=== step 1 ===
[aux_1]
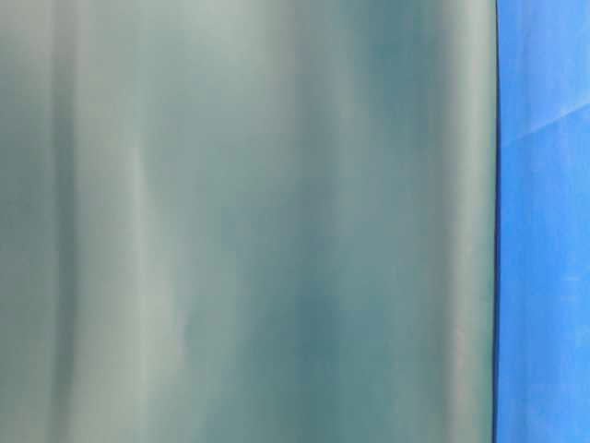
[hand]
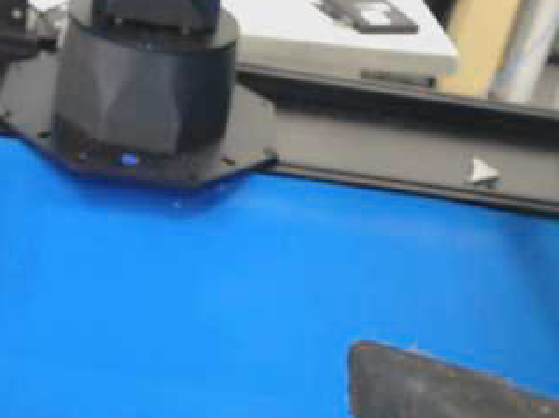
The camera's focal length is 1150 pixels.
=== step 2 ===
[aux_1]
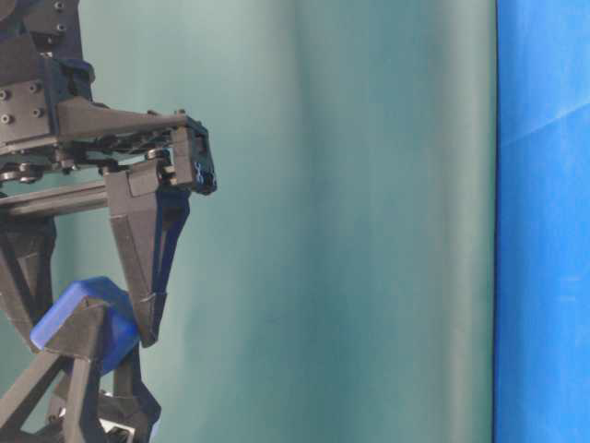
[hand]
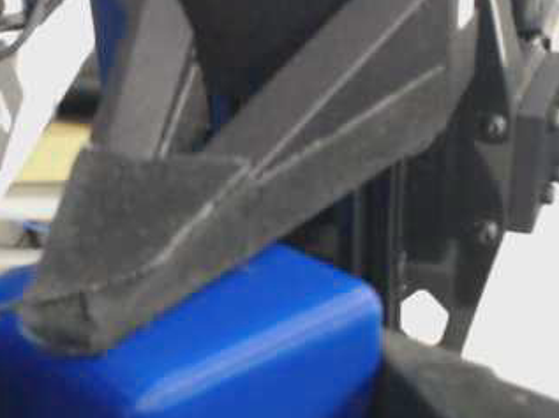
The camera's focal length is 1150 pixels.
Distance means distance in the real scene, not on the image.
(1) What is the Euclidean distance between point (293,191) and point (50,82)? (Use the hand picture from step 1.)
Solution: ~7.8 inches
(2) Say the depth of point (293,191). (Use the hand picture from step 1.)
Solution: That's 30.9 inches.
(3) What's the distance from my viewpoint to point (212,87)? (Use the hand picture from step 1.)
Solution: 30.6 inches or so.
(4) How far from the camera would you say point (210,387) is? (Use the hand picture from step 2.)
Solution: 5.0 inches or so.
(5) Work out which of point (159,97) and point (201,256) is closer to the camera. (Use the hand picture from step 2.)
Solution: Point (201,256), I think.
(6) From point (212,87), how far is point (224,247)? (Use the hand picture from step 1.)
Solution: They're about 4.9 inches apart.
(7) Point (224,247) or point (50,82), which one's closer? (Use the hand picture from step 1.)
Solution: Point (224,247) is the nearer one.
